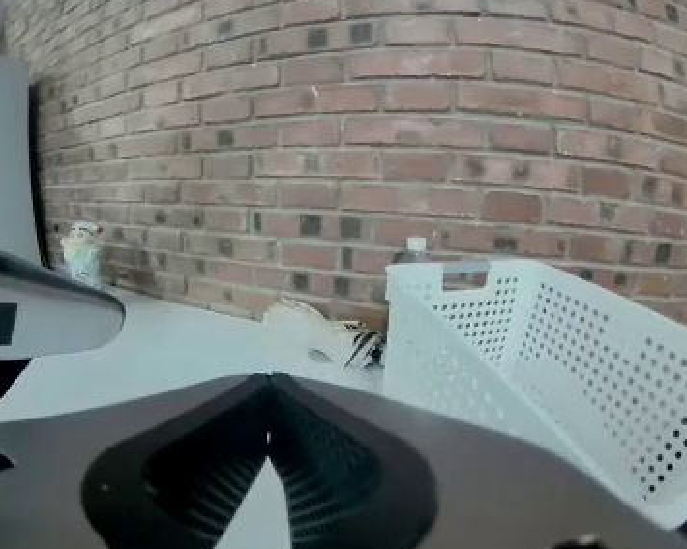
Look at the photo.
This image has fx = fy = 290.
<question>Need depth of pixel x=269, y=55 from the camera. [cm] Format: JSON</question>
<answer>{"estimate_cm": 45}</answer>
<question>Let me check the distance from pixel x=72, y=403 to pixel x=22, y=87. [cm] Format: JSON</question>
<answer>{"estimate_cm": 100}</answer>
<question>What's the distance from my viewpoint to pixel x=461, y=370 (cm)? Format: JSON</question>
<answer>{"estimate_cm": 23}</answer>
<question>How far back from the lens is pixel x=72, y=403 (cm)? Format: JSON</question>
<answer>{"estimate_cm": 31}</answer>
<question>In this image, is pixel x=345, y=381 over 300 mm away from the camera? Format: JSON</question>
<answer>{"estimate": true}</answer>
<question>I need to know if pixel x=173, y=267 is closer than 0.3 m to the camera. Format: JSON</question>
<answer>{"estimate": false}</answer>
